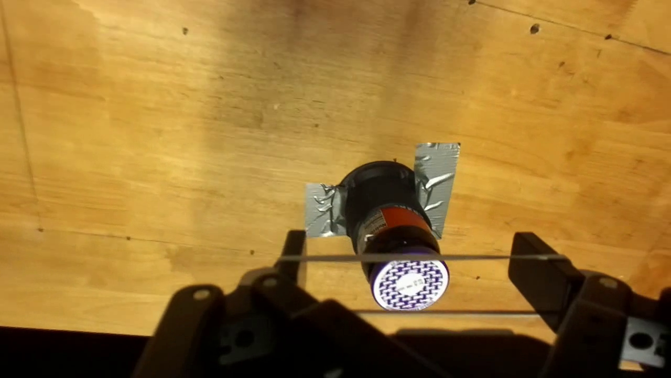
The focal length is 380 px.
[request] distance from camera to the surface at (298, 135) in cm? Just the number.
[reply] 38.6
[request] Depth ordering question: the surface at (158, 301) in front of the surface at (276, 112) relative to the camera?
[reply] No.
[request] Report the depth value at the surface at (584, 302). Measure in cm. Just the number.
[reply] 9.9
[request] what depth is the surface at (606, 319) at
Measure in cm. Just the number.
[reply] 9.1
